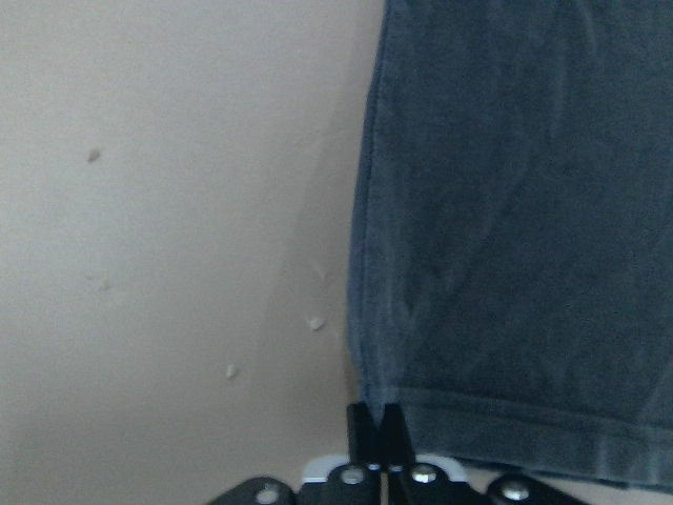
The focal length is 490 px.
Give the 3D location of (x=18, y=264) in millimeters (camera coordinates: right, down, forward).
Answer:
(-109, 3, 167)

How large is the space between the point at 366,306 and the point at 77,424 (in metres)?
0.11

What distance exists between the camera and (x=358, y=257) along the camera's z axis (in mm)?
178

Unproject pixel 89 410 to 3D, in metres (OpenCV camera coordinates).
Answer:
(-0.083, 0.053, 0.165)

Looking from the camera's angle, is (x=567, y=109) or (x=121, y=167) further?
(x=567, y=109)

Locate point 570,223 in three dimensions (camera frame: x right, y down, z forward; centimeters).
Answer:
(9.4, -1.3, 19.6)

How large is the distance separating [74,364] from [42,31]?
4.73 inches

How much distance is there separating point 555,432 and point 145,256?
161 mm

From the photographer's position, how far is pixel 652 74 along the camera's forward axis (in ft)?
0.70

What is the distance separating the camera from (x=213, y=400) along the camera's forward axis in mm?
172

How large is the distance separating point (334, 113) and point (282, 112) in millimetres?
21

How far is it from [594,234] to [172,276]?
165mm

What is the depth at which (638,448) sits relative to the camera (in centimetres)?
17.9

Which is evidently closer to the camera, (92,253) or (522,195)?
(92,253)

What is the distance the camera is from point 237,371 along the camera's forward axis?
0.17 metres

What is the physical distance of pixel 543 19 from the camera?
0.21 m

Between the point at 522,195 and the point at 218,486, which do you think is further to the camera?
the point at 522,195

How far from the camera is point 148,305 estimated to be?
173 mm

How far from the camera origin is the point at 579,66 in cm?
20.9

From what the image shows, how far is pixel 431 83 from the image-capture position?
0.645 feet
